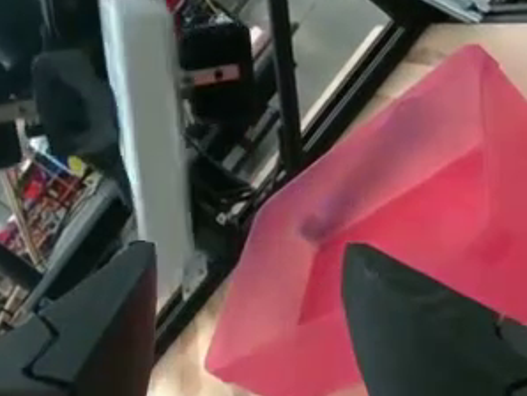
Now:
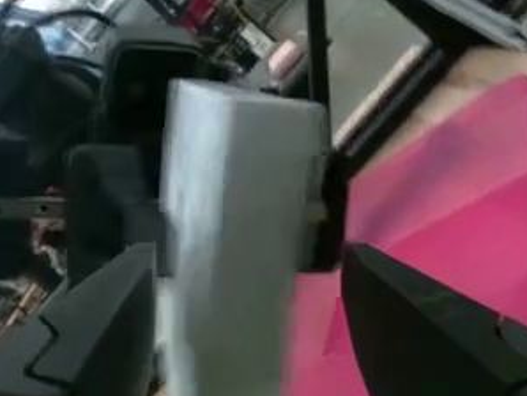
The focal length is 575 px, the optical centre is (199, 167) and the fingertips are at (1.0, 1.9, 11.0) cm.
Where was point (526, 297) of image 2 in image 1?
[482, 266]
